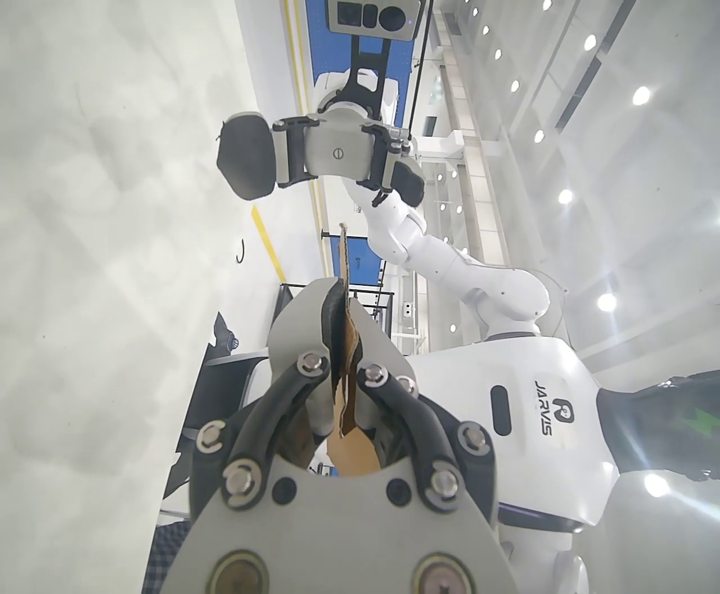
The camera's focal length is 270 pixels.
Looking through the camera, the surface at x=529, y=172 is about 4719 millimeters away.
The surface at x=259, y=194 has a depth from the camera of 213 millimeters.
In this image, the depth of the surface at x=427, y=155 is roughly 6216 millimeters.
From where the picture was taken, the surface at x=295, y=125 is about 198 millimeters away.
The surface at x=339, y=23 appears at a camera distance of 178 millimeters.
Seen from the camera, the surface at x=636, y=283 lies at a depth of 3151 millimeters.
